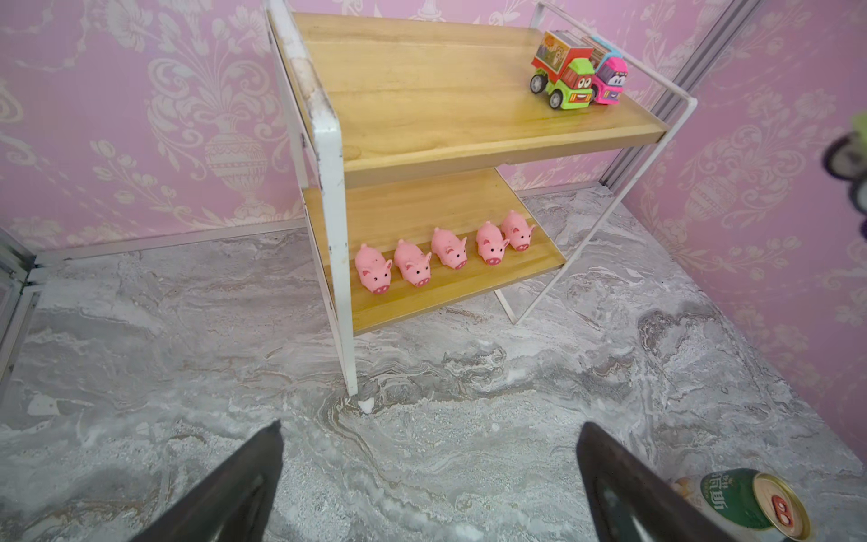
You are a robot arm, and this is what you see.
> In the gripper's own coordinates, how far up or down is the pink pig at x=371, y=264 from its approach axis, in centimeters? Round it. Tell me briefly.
Move 5 centimeters down.
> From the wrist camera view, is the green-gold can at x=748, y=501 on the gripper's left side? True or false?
false
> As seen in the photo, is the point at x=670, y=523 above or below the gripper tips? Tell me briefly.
The point at x=670, y=523 appears below the gripper tips in the photo.
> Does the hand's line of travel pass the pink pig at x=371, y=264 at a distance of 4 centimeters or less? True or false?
false
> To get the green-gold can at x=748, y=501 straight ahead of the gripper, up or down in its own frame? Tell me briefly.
The gripper should go down.
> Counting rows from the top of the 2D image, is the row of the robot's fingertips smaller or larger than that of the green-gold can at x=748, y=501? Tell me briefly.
The row number is smaller for the robot's fingertips.
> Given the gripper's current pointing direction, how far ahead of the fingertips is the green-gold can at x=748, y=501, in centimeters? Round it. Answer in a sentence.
The forward distance from the fingertips along the gripper's pointing direction to the green-gold can at x=748, y=501 is 12 centimeters.
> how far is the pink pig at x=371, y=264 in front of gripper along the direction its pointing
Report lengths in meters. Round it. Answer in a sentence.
Ignoring sideways offset, the pink pig at x=371, y=264 is ahead of the fingertips along the approach axis by 0.21 meters.
